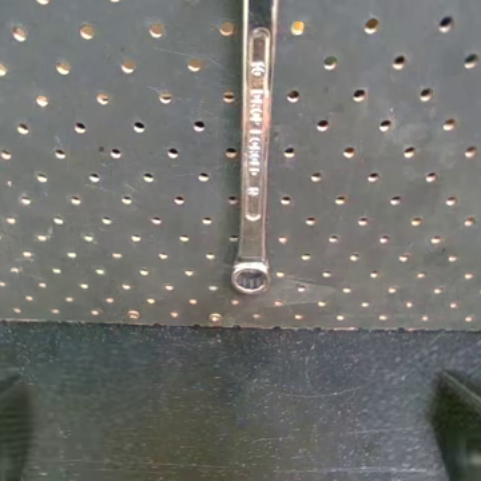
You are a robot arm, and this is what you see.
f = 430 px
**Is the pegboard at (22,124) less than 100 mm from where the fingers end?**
No

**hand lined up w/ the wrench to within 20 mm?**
No

